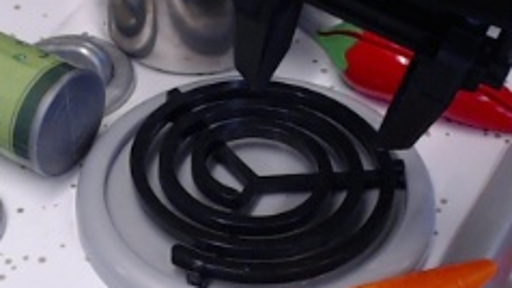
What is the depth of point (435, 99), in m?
0.41
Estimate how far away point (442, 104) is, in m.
0.41
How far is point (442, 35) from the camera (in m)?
0.40
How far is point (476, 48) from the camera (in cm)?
39.7
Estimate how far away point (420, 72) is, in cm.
40.0
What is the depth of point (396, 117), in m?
0.42
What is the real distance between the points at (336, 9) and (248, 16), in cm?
2.8
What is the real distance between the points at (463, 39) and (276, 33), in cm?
7.4
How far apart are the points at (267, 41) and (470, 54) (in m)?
0.07
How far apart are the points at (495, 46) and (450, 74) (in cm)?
1.6
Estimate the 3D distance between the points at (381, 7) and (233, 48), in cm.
5.4
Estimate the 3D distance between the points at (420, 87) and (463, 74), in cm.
1.4
